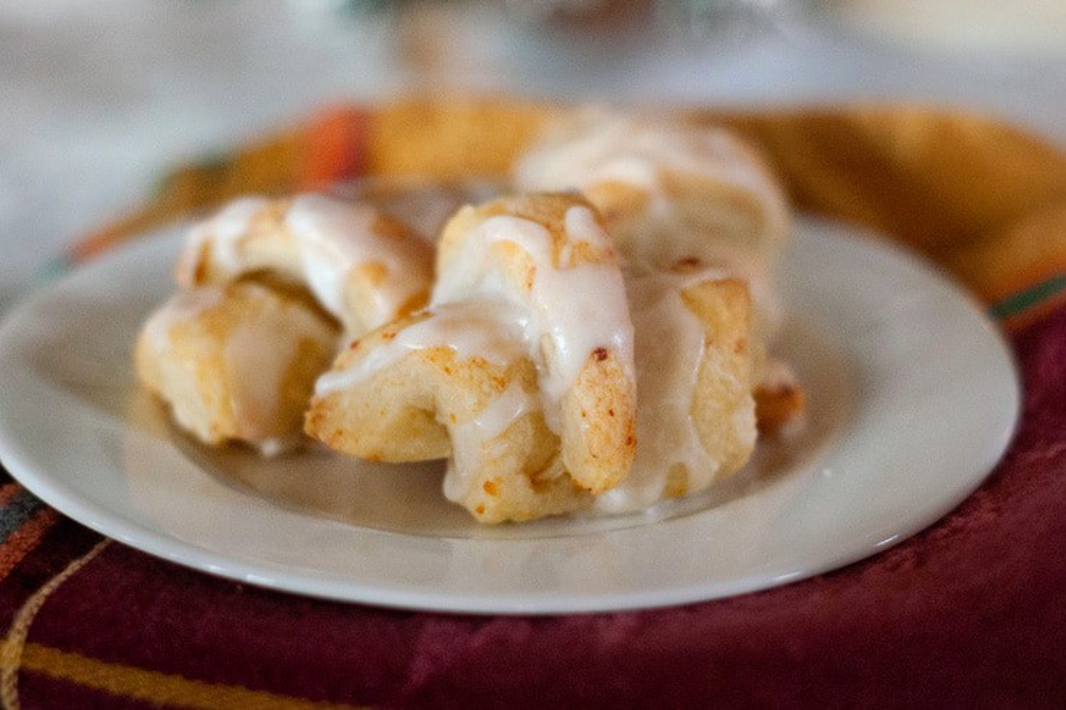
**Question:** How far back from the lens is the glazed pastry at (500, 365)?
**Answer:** Seen from the camera, the glazed pastry at (500, 365) lies at a depth of 315 mm.

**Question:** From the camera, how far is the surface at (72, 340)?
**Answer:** The camera sees the surface at (72, 340) at a depth of 374 mm.

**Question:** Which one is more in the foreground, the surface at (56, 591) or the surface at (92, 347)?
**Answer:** Between the surface at (56, 591) and the surface at (92, 347), the one that comes first in depth is the surface at (56, 591).

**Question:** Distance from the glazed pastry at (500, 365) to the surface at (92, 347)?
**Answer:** The surface at (92, 347) and the glazed pastry at (500, 365) sit about 106 mm from each other.

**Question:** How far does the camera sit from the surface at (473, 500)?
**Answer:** The surface at (473, 500) has a depth from the camera of 320 mm.

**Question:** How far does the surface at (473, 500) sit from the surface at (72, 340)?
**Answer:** distance from the surface at (72, 340) to the surface at (473, 500) is roughly 106 mm

